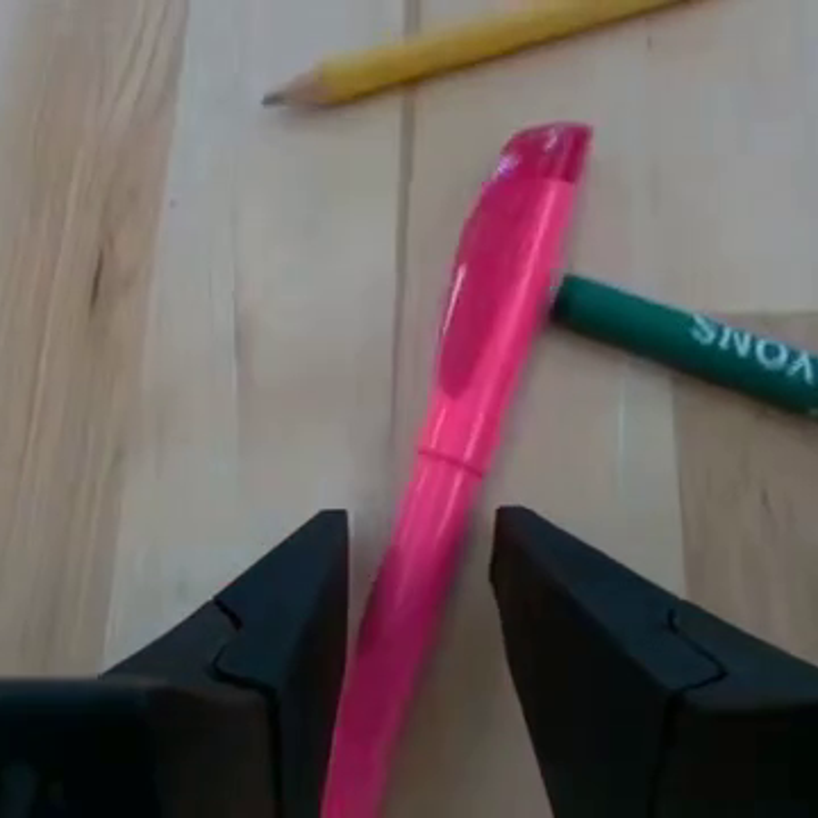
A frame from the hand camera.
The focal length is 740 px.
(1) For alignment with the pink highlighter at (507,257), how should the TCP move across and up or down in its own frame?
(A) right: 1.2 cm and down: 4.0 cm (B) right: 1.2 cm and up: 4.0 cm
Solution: B
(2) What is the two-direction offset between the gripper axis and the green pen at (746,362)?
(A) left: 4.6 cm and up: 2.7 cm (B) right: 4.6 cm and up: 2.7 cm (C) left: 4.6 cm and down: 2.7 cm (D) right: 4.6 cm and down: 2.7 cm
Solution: B
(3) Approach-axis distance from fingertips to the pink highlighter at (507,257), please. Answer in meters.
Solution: 0.015 m
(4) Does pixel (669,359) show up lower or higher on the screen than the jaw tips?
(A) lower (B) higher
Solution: B
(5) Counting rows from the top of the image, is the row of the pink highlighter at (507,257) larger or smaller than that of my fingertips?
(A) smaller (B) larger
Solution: A
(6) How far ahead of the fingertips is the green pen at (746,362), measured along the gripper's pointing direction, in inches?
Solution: 0.2 in
